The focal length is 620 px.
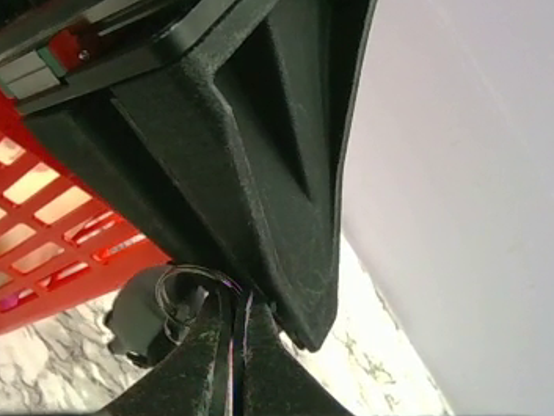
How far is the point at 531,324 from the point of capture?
70.4cm

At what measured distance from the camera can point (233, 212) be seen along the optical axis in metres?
0.121

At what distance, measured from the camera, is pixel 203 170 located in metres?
0.115

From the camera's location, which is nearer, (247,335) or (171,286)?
(247,335)

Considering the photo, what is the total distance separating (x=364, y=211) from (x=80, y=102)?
660mm

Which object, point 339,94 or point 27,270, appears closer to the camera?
point 339,94

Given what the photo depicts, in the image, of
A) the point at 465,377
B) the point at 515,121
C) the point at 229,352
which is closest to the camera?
the point at 229,352

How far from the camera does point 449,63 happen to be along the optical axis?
0.664 meters

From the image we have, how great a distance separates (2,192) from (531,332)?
2.058ft

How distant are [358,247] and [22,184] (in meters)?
0.576

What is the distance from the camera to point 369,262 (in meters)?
0.782

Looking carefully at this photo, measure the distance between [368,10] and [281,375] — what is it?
0.090 meters

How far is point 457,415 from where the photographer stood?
78.5cm

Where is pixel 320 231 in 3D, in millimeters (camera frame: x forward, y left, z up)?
(149, -11, -6)

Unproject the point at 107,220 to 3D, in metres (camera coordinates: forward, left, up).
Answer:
(0.255, 0.071, -0.005)

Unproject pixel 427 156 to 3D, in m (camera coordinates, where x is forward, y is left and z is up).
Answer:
(0.707, -0.171, 0.058)

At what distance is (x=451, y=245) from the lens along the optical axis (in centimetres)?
72.4

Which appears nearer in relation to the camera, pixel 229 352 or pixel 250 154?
pixel 229 352

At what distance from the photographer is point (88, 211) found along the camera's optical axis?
249 mm

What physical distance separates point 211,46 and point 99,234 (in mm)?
176

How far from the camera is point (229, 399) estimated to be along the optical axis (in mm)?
86

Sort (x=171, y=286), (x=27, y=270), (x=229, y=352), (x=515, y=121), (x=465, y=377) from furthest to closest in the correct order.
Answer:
1. (x=465, y=377)
2. (x=515, y=121)
3. (x=27, y=270)
4. (x=171, y=286)
5. (x=229, y=352)
